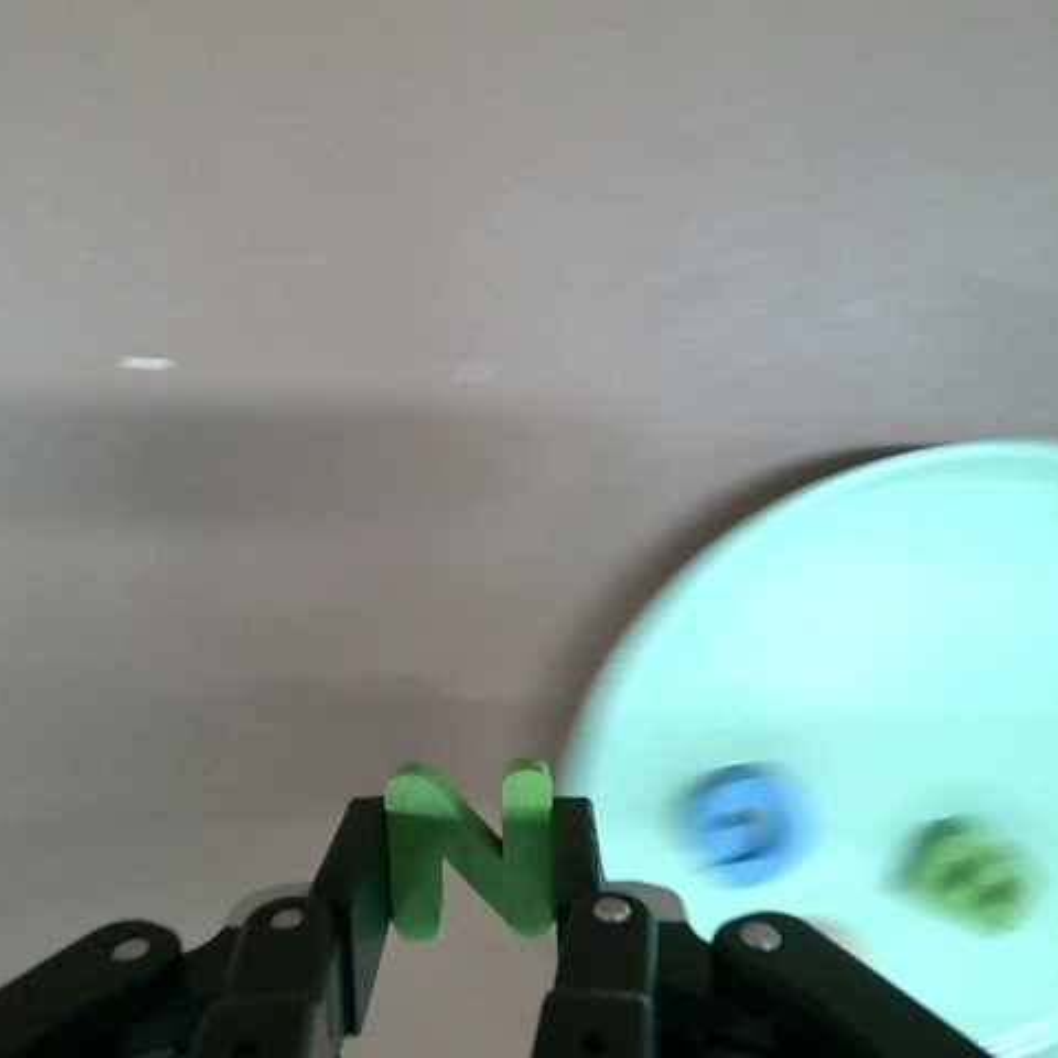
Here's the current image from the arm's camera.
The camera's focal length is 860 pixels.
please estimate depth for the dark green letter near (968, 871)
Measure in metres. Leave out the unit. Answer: 0.227
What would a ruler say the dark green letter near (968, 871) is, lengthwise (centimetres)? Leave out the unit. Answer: 3.4
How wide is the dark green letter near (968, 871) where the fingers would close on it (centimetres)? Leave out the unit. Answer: 2.4
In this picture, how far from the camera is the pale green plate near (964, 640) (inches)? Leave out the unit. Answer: 8.7
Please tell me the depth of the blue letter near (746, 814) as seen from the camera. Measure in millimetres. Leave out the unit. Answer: 225
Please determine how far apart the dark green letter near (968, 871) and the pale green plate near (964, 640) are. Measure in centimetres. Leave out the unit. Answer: 6.4
